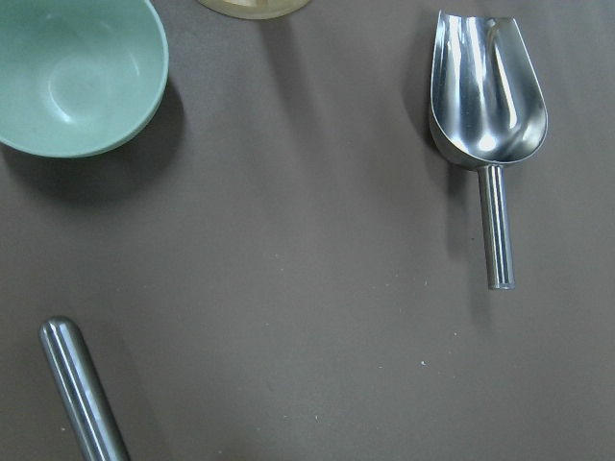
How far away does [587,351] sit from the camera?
389mm

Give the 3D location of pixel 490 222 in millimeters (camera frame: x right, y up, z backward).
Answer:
(136, 5, -331)

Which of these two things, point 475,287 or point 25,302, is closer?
point 25,302

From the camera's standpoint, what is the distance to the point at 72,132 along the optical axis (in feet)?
1.06

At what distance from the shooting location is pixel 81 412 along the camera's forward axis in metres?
0.31

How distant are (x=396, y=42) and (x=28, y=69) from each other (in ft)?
0.94

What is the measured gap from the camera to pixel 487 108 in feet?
1.19

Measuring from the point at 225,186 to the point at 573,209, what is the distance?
305 mm

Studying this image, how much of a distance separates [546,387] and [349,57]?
32.9 cm

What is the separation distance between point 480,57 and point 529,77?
4.2 cm

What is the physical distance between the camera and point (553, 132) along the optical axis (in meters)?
0.40

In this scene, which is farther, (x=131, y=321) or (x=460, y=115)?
(x=460, y=115)

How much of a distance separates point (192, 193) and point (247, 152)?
54 millimetres

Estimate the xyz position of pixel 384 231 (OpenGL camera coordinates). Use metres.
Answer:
(0.063, -0.002, -0.368)

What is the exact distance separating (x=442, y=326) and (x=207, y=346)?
19.2 centimetres

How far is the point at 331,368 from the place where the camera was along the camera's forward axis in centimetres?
35.4

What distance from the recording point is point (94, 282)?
1.088ft

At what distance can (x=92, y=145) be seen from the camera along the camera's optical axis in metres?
0.31

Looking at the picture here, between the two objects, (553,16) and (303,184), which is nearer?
(303,184)

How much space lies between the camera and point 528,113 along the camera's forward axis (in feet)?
1.16

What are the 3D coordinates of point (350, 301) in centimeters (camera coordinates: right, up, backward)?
(3.4, -5.8, -36.0)
